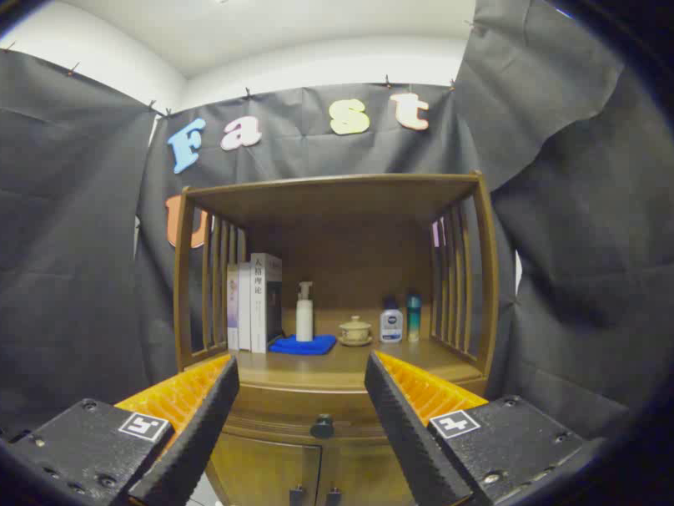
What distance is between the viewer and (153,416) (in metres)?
0.063

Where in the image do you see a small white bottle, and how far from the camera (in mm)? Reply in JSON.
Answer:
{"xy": [391, 321], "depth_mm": 688}

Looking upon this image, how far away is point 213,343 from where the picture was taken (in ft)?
1.795

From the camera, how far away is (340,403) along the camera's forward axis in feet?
1.182

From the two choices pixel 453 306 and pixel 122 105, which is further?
pixel 122 105

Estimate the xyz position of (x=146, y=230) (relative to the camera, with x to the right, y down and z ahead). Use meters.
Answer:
(-0.883, -0.125, 1.023)

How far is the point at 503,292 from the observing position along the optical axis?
98.4 centimetres

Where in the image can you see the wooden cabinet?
(270, 468)

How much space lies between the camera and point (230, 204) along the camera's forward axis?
51.9cm

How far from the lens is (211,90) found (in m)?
1.428

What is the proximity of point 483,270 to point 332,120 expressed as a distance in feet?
3.504

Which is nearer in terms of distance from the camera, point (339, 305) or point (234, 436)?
point (234, 436)

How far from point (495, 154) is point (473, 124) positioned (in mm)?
255

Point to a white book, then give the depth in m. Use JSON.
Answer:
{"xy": [265, 301], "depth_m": 0.587}

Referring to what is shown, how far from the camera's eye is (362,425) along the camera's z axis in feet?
1.154

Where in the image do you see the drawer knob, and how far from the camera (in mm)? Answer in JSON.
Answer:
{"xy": [322, 426], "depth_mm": 330}

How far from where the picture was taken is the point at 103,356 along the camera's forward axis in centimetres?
69.3

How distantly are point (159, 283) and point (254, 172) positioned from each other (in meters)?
0.734

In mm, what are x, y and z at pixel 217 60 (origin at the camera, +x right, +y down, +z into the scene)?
(-884, -1795, 1434)

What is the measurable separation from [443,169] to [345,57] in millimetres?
1239

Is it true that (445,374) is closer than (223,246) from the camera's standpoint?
Yes
